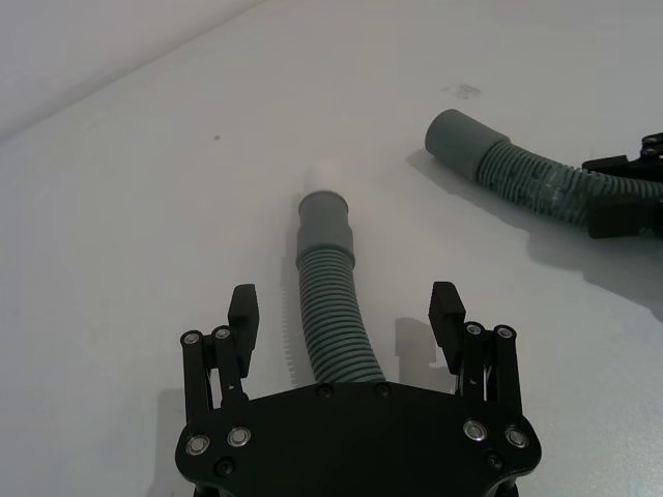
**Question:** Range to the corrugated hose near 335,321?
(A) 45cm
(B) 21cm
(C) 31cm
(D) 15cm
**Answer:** D

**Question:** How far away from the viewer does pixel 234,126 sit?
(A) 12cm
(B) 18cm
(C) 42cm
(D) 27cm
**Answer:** D

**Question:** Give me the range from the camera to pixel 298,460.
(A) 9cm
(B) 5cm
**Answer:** A

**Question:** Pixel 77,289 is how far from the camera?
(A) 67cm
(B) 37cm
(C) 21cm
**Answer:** C

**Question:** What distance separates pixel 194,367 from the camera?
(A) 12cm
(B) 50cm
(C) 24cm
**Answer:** A

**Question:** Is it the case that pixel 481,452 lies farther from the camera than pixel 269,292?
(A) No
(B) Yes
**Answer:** A

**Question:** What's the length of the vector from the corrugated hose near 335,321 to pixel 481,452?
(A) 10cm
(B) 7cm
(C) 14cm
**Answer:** B

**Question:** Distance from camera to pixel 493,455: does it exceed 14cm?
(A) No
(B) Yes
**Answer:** A

